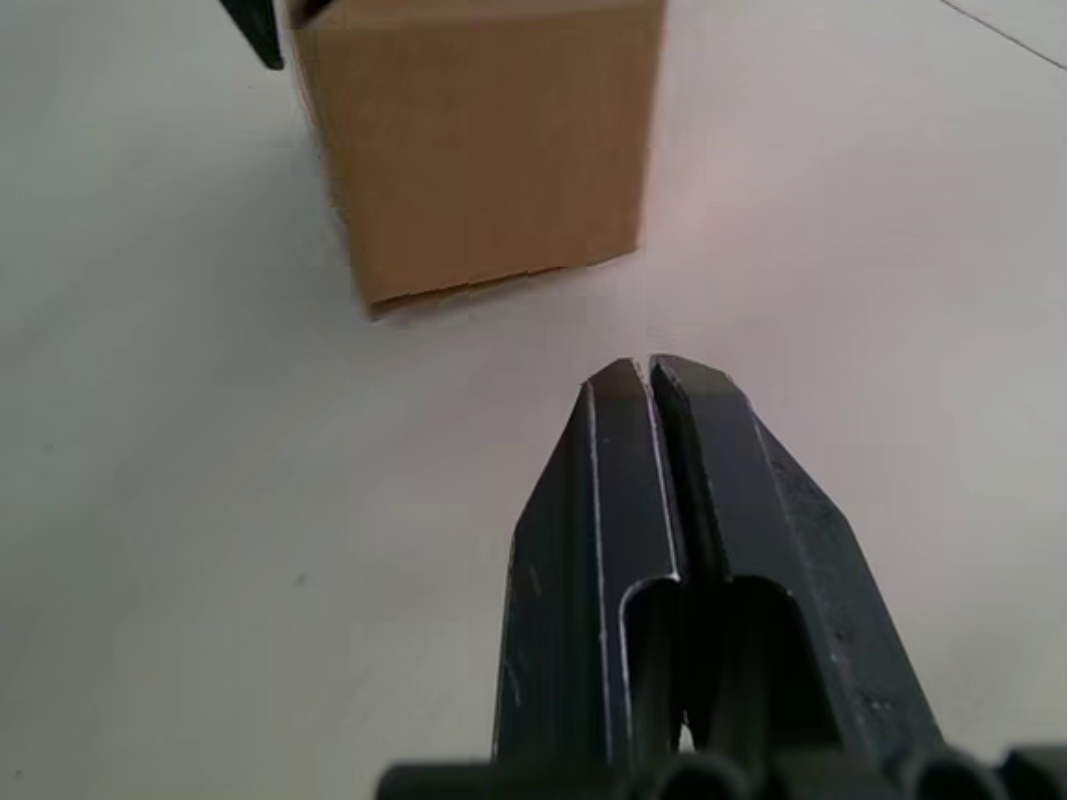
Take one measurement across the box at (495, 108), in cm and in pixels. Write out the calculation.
True span ≈ 6.7 cm
Edge pixels: (310, 108), (651, 108)
Span in the image = 651 - 310 = 341 px
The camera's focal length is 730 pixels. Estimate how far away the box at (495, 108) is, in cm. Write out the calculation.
Depth = focal length * true span / span in the image = 730 * 6.7 / 341 = 14.3 cm
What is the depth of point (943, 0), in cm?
25.5
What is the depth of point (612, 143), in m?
0.158
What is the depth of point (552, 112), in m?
0.147
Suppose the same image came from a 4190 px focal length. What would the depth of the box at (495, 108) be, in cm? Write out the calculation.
Depth = focal length * true span / span in the image = 4190 * 6.7 / 341 = 82.3 cm
